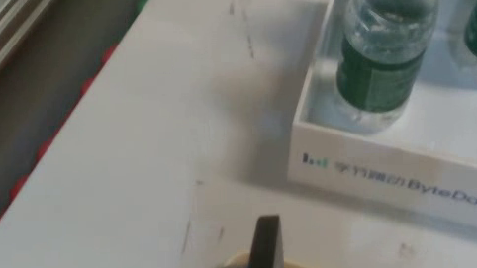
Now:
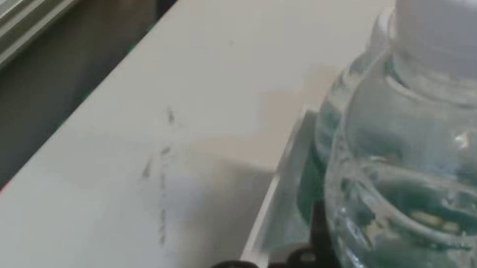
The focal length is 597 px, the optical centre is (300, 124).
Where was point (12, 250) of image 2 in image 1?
[148, 68]
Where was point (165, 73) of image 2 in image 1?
out of view
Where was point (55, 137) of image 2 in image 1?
out of view
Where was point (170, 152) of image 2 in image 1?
out of view
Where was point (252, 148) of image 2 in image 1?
out of view
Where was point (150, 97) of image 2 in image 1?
out of view
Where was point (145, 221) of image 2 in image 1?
[237, 43]
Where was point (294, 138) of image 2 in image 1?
out of view
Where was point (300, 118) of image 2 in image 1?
out of view
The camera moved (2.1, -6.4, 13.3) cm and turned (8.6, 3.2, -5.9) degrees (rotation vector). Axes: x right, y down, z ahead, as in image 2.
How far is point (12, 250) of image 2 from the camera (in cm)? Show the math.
Same point in image 1: (148, 68)
Lens distortion: small
With the camera's turn undone = (148, 68) rotated by (-8.6, -3.2, 5.9) degrees = (115, 140)
Shift in y = 140 − 250 = -110 px
Pixels from centre = 140 − 124 = 16 px
Depth = (focal length × move down − pixels from centre × move ahead) ÷ shift = (597 × (-6.4) − 16 × 13.3) ÷ (-110) = (-3820.8 − 212.8) ÷ (-110) = -4033.6 ÷ (-110) = 36.7 cm
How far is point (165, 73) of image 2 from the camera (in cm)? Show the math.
Same point in image 1: out of view, so can't triangulate
Depth by eye ≈ 49.4 cm
